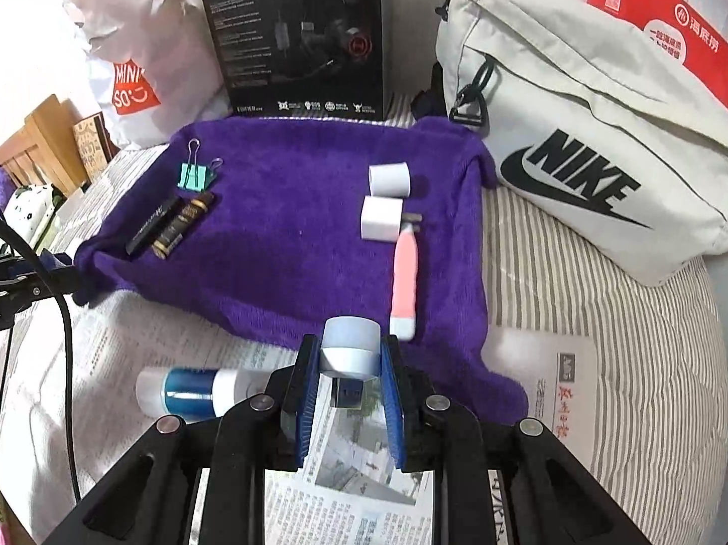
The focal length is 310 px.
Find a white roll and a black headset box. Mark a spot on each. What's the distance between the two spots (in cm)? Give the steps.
White roll: at (389, 181), depth ≈ 24.2 cm
Black headset box: at (297, 13), depth ≈ 24.3 cm
Difference in the image plane ≈ 21.8 cm
Depth difference = 24.3 - 24.2 = 0.1 cm
Straight-line distance = √(difference in the image plane² + depth difference²) = √(21.8² + 0.1²) = 21.8 cm
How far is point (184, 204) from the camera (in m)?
0.280
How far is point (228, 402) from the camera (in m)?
0.147
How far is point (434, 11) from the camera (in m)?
0.277
